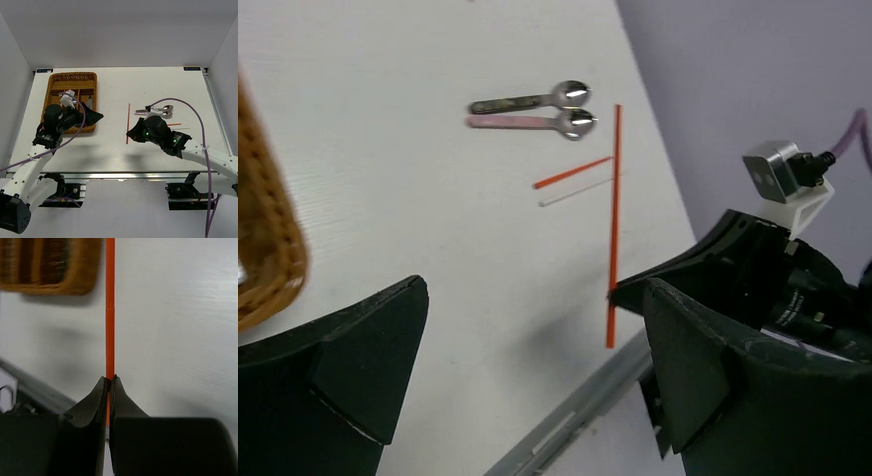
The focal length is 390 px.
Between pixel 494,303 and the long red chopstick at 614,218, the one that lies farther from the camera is the long red chopstick at 614,218.
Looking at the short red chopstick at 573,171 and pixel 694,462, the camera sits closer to pixel 694,462.
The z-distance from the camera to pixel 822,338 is 28 cm.
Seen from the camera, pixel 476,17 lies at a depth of 46 cm.
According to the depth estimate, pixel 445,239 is 37 cm from the camera.
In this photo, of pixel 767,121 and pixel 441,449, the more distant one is pixel 767,121.
